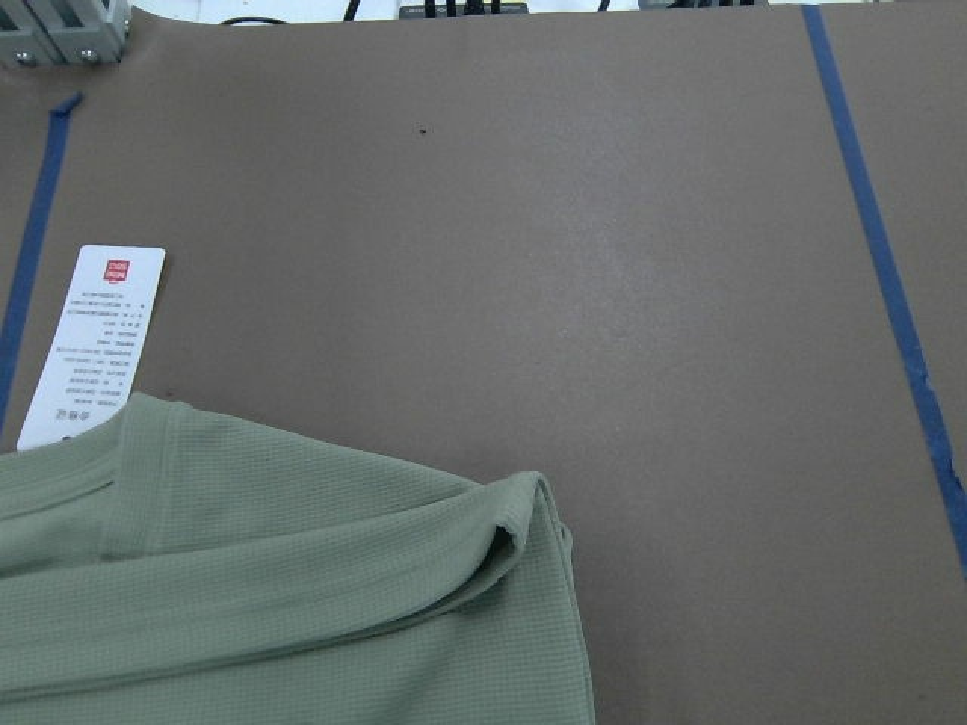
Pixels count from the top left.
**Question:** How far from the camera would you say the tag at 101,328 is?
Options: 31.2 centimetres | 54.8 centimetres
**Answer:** 31.2 centimetres

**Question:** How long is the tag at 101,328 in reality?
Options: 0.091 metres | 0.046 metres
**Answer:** 0.091 metres

